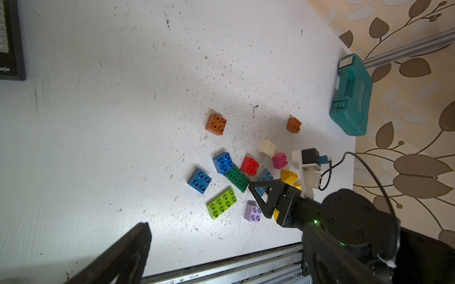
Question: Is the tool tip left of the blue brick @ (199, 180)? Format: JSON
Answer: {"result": false}

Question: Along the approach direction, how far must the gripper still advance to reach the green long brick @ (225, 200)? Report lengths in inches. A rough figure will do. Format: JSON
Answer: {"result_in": 7}

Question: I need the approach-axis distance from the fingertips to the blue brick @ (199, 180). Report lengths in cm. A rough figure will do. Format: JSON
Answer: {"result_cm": 17}

